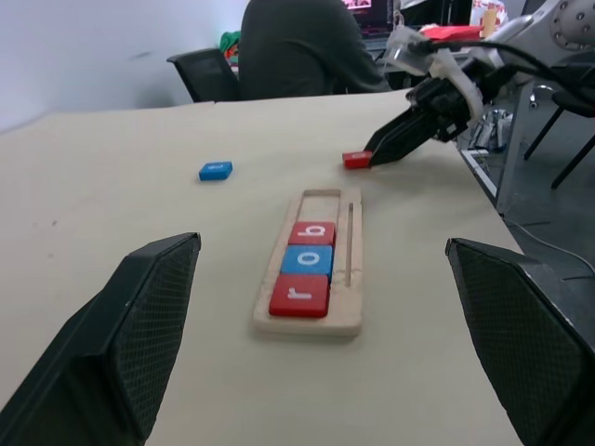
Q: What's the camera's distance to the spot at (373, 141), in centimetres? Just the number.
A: 39.2
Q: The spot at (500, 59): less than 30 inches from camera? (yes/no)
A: yes
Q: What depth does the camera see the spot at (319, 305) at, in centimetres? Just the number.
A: 21.3
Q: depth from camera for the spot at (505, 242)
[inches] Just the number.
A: 10.6
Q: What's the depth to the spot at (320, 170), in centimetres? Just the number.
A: 41.3
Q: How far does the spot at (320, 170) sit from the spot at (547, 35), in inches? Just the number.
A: 9.6
